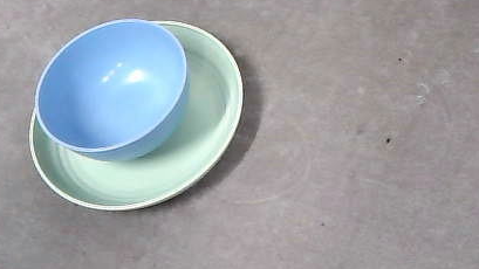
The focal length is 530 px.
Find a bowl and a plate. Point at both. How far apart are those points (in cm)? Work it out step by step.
Bowl: pixel (113, 89), depth ≈ 49.3 cm
Plate: pixel (138, 183), depth ≈ 45.5 cm
Difference in the image plane ≈ 9.4 cm
Depth difference = 49.3 - 45.5 = 3.8 cm
Distance = √(difference in the image plane² + depth difference²) = √(9.4² + 3.8²) = 10.1 cm
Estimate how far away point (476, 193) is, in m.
0.401
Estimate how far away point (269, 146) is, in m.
0.454
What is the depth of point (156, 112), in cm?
47.6
